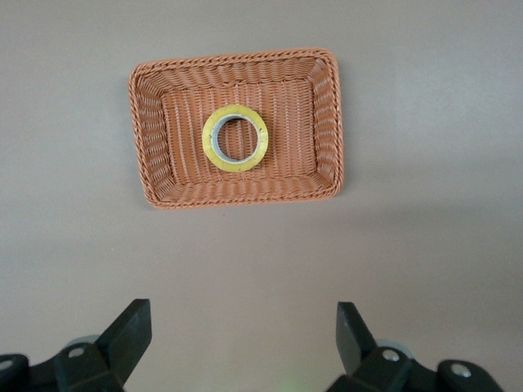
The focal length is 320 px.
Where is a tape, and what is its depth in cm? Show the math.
Pixel: (231, 112)
Endpoints: (235, 104), (235, 171)
Size in pixels = 171 - 104 = 67 px
Actual size ≈ 11.3 cm
Distance = focal length · actual size / size in pixels = 320 · 11.3 / 67 = 54.0 cm
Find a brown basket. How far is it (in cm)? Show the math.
Pixel: (291, 86)
Endpoints: (135, 138), (341, 121)
Size in pixels = √((341 - 135)² + (138 - 121)²) = 207 px
Actual size ≈ 34.5 cm
Distance = focal length · actual size / size in pixels = 320 · 34.5 / 207 = 53.3 cm
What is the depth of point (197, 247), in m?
0.627
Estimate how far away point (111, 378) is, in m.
0.088
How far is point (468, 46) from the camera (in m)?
0.549
